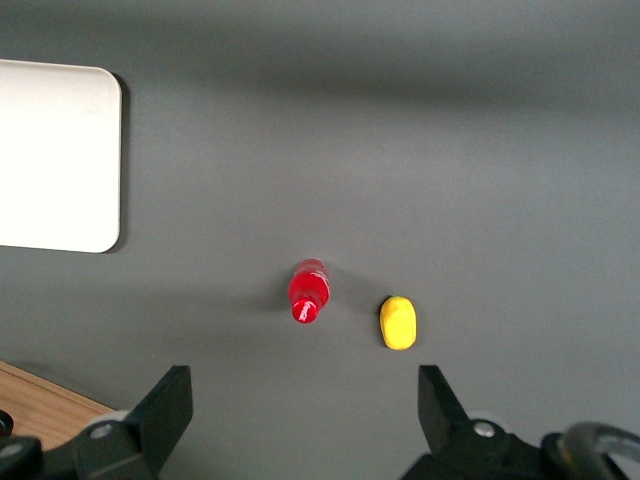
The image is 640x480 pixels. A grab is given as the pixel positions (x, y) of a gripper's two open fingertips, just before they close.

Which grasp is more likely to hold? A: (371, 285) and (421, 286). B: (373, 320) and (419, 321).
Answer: B

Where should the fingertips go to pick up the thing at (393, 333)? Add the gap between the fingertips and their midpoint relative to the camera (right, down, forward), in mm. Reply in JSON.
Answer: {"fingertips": [[373, 320], [419, 319]], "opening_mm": 69, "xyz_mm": [106, 119, 576]}

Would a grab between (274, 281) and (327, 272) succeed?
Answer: No

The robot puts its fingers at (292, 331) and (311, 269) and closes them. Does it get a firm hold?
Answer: Yes

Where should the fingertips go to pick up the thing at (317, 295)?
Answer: [[275, 290], [340, 301]]

